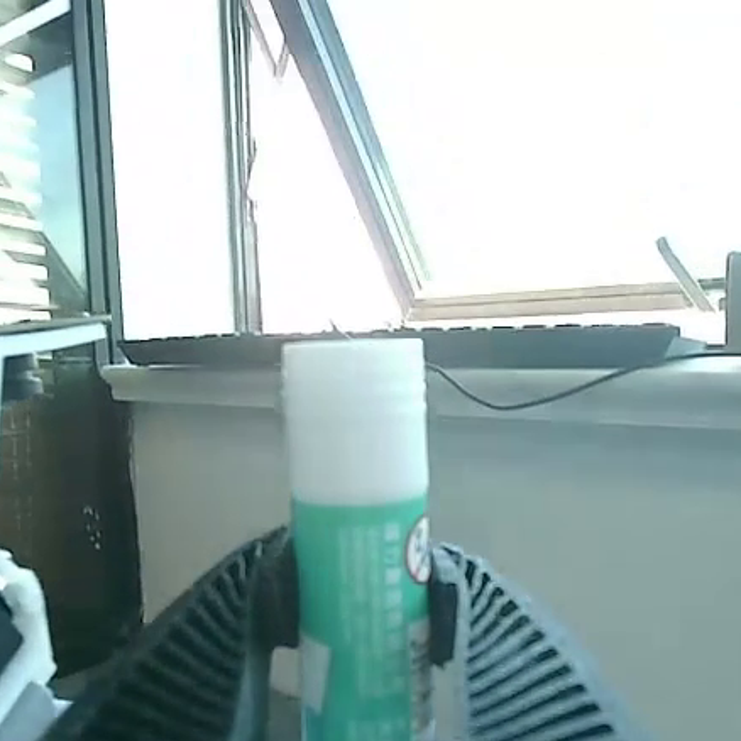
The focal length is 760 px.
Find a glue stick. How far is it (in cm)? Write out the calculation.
Position in the image: (359, 557)
Endpoints: (298, 578), (429, 574)
Size in the image = sqrt((429 - 298)**2 + (578 - 574)**2) = 131 px
True size ~ 2.0 cm
Distance = focal length * true size / size in the image = 760 * 2.0 / 131 = 11.6 cm
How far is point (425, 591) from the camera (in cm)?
11.9
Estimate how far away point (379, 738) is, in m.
0.116
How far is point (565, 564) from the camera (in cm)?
47.3
